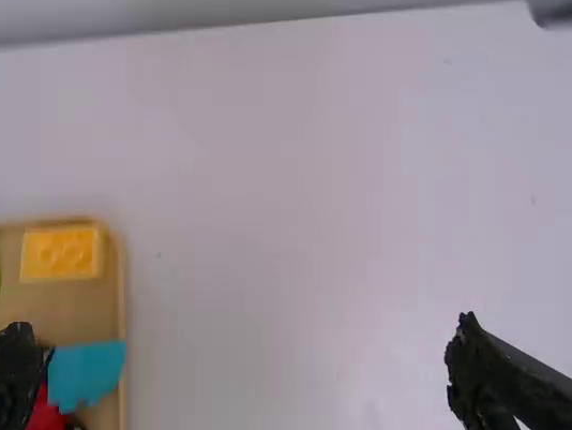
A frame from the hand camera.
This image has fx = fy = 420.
Prompt: Please say which is farther from the gripper's fingertips: the yellow studded brick at (x=61, y=251) or the blue plastic block at (x=86, y=372).
Response: yellow studded brick

Prompt: The blue plastic block at (x=86, y=372) remains still. In the picture, must the light-brown wooden parts tray at (x=119, y=305) travel down or up to get to it?
Response: down

Prompt: The light-brown wooden parts tray at (x=119, y=305): move left or right to align with the gripper?
Response: right

